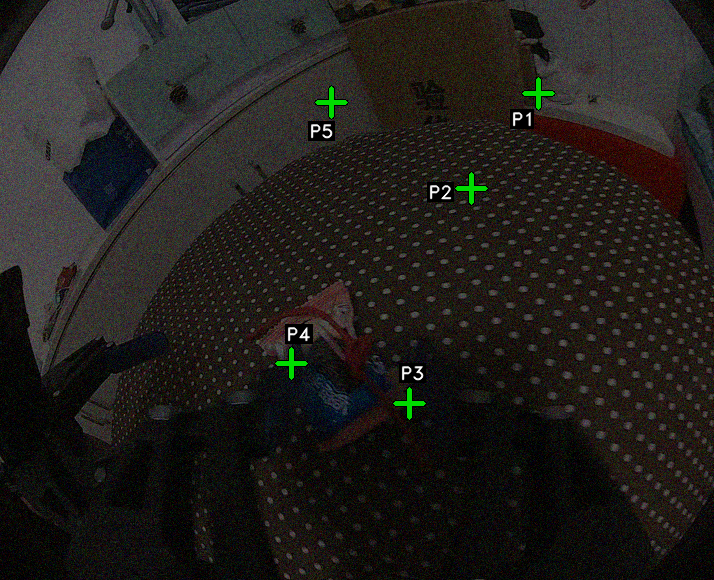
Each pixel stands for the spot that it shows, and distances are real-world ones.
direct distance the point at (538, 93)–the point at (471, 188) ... 44.4 in
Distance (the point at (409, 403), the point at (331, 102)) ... 32.6 in
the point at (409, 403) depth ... 4.6 in
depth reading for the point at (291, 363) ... 3.9 in
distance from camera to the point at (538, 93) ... 30.4 in
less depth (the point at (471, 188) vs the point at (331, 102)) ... the point at (471, 188)
